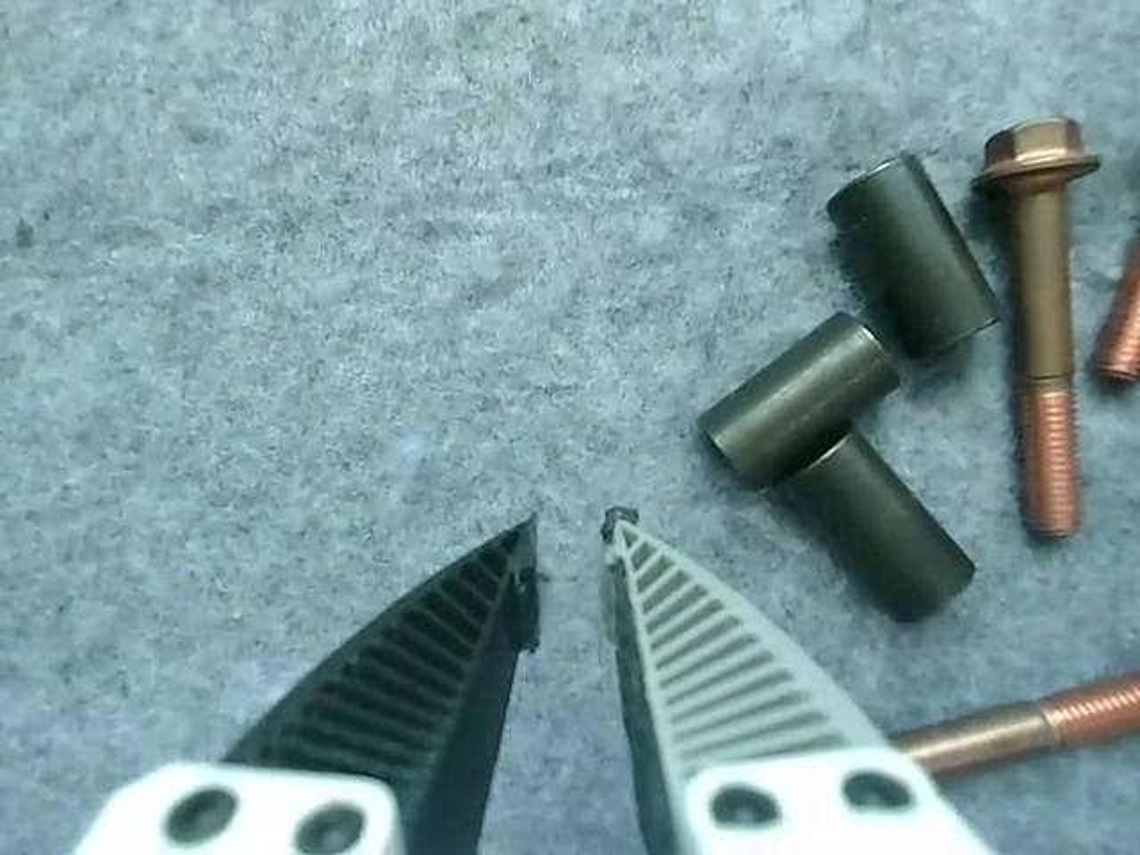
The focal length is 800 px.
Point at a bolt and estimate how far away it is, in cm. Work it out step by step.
Pixel: (1037, 321)
Edge pixels: (1020, 471), (1039, 121)
Size in the image = √((1039 − 1020)² + (471 − 121)²) = 351 px
Real size ≈ 6.4 cm
Depth = focal length × real size / size in the image = 800 × 6.4 / 351 = 14.6 cm
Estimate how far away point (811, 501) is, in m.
0.147
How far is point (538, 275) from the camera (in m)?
0.165
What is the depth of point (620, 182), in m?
0.164
